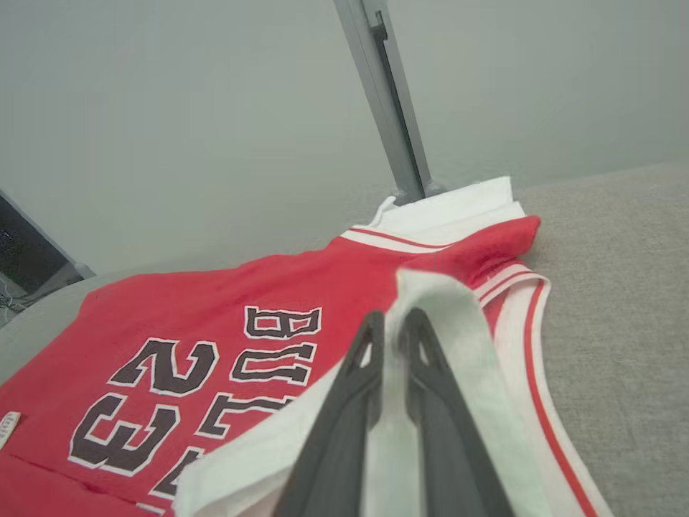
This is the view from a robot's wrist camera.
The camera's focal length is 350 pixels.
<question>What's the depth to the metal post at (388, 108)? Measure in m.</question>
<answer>0.593 m, roughly.</answer>
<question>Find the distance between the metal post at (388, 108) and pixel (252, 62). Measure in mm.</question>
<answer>Approximately 229 mm.</answer>
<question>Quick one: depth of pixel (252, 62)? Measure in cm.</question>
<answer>It's roughly 61.2 cm from the lens.</answer>
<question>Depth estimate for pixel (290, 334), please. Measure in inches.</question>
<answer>About 9.1 in.</answer>
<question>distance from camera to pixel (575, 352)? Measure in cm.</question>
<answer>It's about 14.7 cm away.</answer>
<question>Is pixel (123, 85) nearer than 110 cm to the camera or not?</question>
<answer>Yes.</answer>
